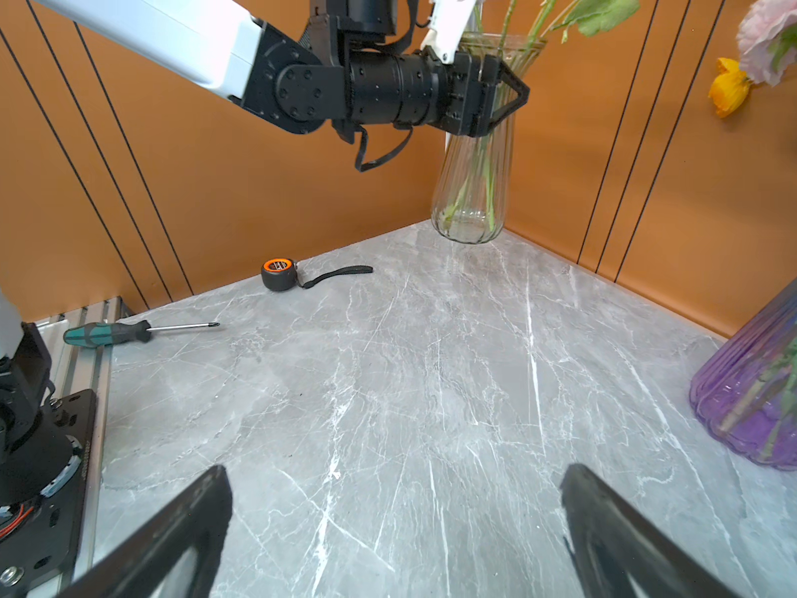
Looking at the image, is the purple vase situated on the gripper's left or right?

right

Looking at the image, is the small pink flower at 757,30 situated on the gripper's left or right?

right

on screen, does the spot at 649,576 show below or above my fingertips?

below

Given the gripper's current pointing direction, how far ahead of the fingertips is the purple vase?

6.2 inches

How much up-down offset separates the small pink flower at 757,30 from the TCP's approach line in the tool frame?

up by 5.6 inches

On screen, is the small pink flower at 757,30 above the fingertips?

yes

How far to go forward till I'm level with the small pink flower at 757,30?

10.7 inches

